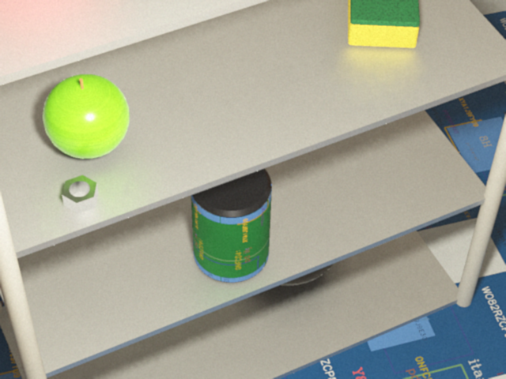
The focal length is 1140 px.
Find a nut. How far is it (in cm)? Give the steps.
Position in the image: (77, 187)
Edge pixels: (77, 176), (83, 211)
Apparent size = √((83 - 77)² + (211 - 176)²) = 36 px
Actual size ≈ 3.0 cm
Distance = focal length · actual size / apparent size = 1140 · 3.0 / 36 = 95.0 cm
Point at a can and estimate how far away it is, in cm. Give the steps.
Position in the image: (232, 227)
Edge pixels: (192, 227), (269, 224)
Apparent size = √((269 - 192)² + (227 - 224)²) = 77 px
Actual size ≈ 7.2 cm
Distance = focal length · actual size / apparent size = 1140 · 7.2 / 77 = 106.6 cm
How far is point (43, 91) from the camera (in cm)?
99.6
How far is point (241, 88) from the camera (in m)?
1.00
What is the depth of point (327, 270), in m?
1.33
